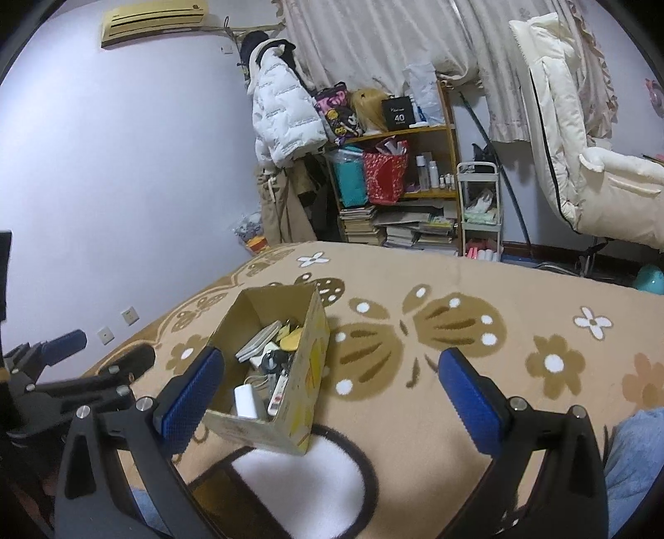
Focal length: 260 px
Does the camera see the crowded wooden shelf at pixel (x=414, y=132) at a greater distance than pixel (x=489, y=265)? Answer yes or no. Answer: yes
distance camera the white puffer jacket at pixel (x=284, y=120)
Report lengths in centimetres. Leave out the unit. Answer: 99.0
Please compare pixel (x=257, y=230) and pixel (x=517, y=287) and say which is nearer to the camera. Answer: pixel (x=517, y=287)
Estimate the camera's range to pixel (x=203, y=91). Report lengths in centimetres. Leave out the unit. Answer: 120.5
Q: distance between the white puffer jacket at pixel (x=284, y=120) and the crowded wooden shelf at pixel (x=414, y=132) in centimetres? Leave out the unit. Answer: 59.0
